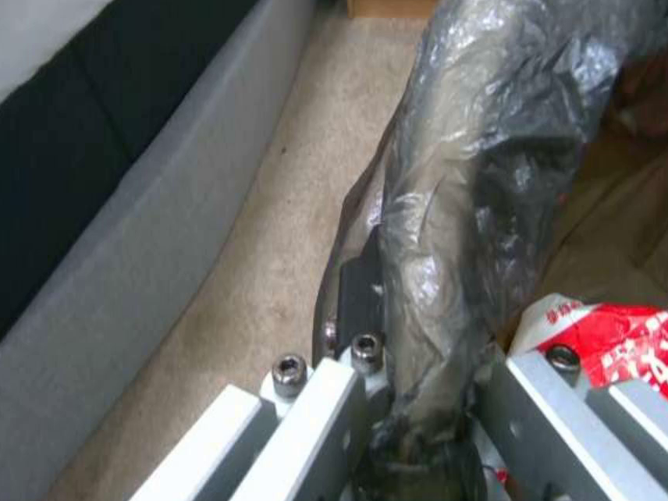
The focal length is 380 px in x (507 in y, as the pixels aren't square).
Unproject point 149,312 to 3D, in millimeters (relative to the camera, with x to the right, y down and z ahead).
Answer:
(-251, 63, 525)

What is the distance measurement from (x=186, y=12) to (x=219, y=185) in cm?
18.6

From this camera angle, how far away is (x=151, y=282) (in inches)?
20.28

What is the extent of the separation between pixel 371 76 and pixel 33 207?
66.1 centimetres

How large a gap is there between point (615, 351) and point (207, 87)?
0.53 m

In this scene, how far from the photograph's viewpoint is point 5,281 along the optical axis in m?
0.36

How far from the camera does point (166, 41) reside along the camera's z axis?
485 mm

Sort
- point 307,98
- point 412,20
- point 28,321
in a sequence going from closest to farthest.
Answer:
point 28,321 < point 307,98 < point 412,20

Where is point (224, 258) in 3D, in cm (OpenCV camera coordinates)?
(-18.0, 1.0, 63.4)

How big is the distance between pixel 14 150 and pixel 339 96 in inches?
23.43

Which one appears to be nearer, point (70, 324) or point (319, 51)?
point (70, 324)

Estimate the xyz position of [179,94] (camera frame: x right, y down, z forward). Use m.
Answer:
(-0.208, -0.158, 0.520)

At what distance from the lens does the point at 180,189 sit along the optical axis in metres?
0.52

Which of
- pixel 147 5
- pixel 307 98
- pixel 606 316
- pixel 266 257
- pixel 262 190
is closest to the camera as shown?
pixel 606 316

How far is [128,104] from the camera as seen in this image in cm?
44.9

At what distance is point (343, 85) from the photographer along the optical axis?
0.84 metres

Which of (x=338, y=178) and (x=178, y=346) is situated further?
(x=338, y=178)

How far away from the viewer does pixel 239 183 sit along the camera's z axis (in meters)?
0.66

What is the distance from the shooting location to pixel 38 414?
424 mm

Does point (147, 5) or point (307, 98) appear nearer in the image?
point (147, 5)

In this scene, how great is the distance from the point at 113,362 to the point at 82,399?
0.147 ft

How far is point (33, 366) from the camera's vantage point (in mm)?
401

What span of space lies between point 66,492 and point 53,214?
0.890ft
